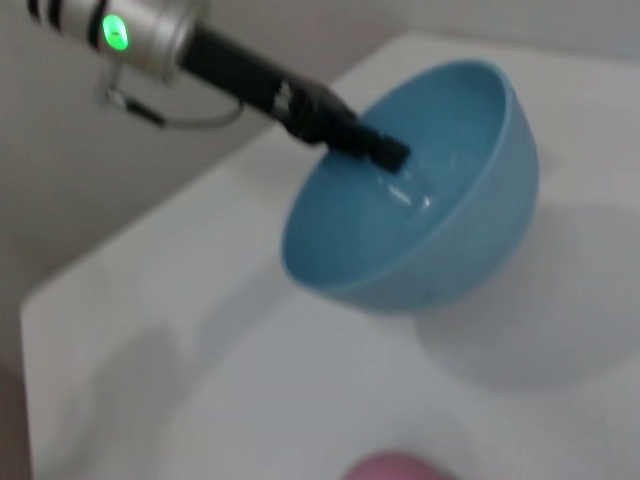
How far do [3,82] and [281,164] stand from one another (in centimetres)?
61.6

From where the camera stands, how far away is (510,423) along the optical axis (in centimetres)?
32.2

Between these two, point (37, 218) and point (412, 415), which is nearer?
point (412, 415)

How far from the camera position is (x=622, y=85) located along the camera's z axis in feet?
1.618

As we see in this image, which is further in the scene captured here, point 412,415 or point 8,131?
point 8,131

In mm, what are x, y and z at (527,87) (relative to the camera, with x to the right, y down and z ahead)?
(183, -140, 556)

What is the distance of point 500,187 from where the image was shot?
0.895 feet

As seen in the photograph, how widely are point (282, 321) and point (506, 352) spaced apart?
0.597 feet

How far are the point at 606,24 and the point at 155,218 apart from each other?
50.2cm

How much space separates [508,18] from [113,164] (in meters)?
0.784

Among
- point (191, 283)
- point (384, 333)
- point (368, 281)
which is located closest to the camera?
point (368, 281)

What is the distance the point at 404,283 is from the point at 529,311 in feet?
0.429

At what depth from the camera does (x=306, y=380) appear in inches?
16.30

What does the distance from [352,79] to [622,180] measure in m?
0.399

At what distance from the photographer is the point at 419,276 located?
273 millimetres

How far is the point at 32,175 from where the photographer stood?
3.687ft

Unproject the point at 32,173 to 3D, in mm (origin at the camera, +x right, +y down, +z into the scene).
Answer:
(-539, -125, 1121)

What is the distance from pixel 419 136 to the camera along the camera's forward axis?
37.8 cm

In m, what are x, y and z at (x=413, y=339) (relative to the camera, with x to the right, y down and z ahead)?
(0.056, 0.064, 0.393)

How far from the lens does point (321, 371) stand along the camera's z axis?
1.356 feet

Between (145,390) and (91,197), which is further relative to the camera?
(91,197)

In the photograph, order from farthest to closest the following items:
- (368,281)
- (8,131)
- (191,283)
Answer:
(8,131)
(191,283)
(368,281)

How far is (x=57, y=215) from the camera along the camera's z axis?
1.186m
